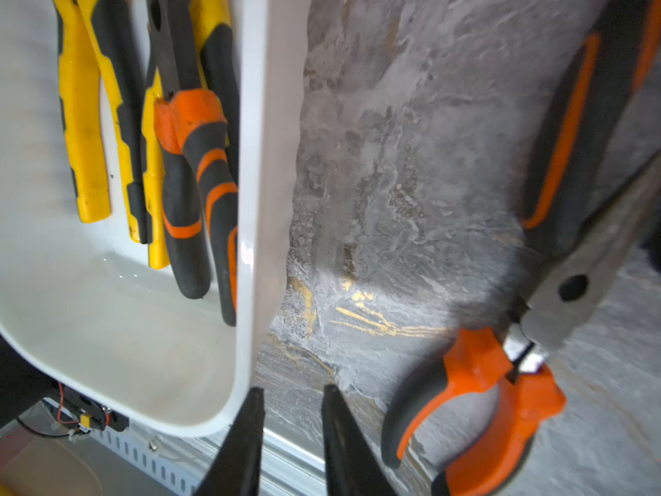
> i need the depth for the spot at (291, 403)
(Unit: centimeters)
17.6 centimeters.
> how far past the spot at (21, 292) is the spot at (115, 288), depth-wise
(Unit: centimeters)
3.1 centimeters.
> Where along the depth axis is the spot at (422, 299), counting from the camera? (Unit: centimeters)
13.5 centimeters.
